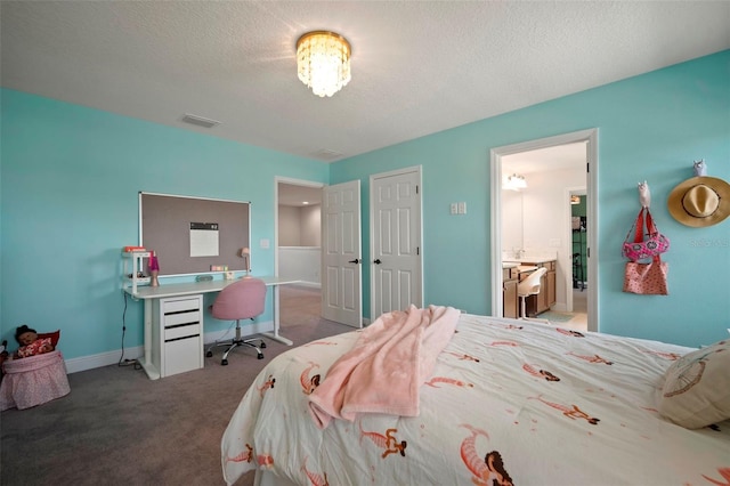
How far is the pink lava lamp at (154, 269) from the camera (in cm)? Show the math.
Edges: (152, 250), (155, 287)
Physical size ≈ 37.5 cm
Size in pixels = √((155 − 152)² + (287 − 250)²) = 37 px
Focal length ≈ 310 px
Depth = focal length × physical size / size in pixels = 310 × 37.5 / 37 = 314.2 cm
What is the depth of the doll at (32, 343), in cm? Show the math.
Edges: (16, 341), (52, 341)
Physical size ≈ 28.6 cm
Size in pixels = 52 − 16 = 36 px
Depth = focal length × physical size / size in pixels = 310 × 28.6 / 36 = 246.3 cm
